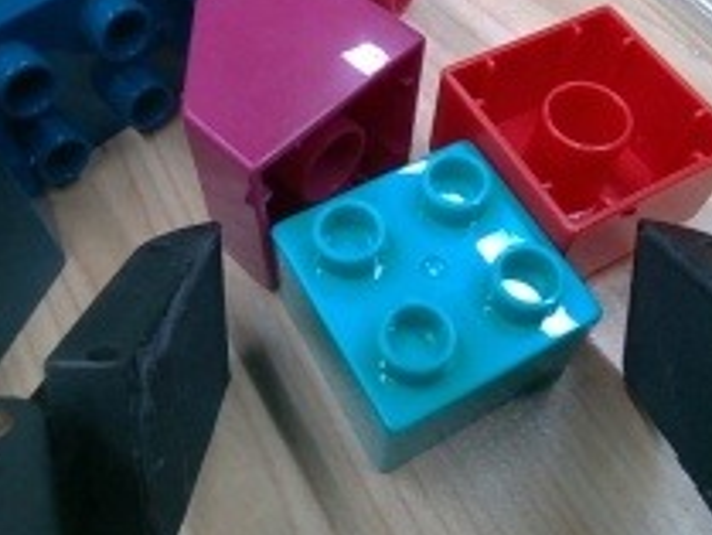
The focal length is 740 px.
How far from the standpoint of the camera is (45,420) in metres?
0.063

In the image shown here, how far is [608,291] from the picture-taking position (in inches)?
4.04

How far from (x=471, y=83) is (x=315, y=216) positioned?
0.033 metres

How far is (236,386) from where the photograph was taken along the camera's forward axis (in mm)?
106

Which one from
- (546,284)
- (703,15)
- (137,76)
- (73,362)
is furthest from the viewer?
(703,15)

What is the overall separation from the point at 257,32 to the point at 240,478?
0.059 m

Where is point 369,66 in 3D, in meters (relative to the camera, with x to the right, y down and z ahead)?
(0.002, -0.026, 0.094)

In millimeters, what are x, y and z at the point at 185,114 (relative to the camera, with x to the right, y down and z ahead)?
(-21, -19, 91)

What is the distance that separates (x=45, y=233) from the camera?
0.107 m

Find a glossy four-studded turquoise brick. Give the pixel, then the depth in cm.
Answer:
(434,301), 9.1 cm

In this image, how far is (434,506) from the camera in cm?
9.9

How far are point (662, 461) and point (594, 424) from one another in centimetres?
1.0

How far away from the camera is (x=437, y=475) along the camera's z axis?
0.332ft

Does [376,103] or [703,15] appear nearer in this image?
[376,103]

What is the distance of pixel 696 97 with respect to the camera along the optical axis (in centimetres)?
9.0

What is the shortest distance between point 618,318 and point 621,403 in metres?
0.012

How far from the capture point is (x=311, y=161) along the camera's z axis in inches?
3.82

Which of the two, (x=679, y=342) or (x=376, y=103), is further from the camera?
(x=376, y=103)
